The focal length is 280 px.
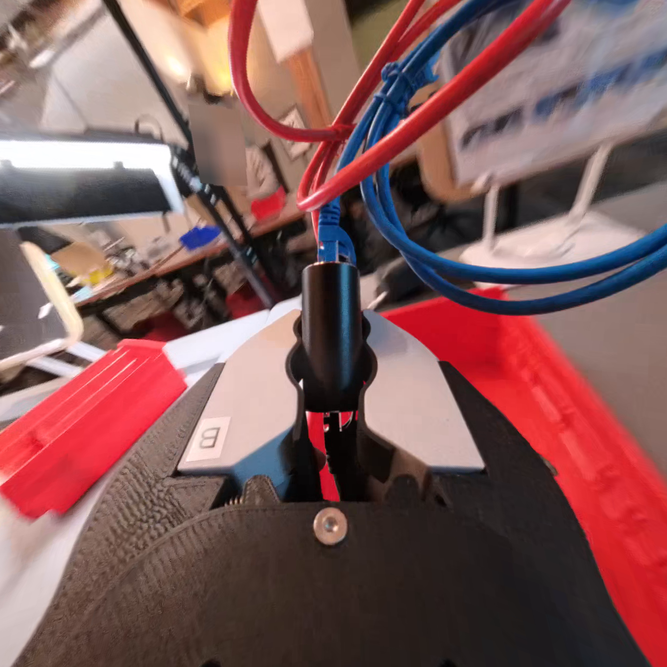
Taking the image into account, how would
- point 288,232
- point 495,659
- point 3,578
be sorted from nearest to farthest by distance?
point 495,659
point 3,578
point 288,232

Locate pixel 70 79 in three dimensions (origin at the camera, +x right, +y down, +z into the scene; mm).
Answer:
(-3432, -3310, 3645)

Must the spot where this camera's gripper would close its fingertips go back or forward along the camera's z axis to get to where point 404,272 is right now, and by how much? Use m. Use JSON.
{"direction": "forward", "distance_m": 0.376}

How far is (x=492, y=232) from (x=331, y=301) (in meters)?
0.517

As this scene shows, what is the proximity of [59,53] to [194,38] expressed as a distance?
6.584 feet

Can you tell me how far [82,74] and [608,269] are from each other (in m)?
5.864

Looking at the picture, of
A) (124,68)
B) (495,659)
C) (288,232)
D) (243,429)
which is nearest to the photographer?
(495,659)

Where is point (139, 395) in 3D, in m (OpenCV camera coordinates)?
(-0.352, 0.113, 0.508)

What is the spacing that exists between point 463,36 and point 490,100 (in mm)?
79

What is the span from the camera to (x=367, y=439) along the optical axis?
0.232 feet

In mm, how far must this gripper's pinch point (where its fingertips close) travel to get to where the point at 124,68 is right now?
5459

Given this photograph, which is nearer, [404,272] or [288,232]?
[404,272]

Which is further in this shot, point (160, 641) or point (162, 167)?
point (162, 167)

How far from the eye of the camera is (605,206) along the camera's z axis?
1.709 ft

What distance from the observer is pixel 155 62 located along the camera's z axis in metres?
3.499

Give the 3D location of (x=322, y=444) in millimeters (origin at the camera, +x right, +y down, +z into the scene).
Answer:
(-7, 77, 196)

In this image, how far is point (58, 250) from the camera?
198.6 centimetres

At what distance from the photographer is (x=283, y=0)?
71.69 inches

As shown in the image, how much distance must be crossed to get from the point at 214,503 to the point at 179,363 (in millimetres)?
729

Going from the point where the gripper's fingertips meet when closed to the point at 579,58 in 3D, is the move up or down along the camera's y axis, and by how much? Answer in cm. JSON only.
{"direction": "up", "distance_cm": 32.2}

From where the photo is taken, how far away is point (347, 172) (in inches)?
3.27

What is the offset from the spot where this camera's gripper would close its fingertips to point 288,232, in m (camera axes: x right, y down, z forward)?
(-0.283, -0.624, 1.608)

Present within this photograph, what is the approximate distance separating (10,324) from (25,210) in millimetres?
446

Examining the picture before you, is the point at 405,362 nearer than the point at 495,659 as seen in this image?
No

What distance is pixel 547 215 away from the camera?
1.914m

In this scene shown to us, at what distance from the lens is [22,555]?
401mm

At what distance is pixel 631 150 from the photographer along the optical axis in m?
2.159
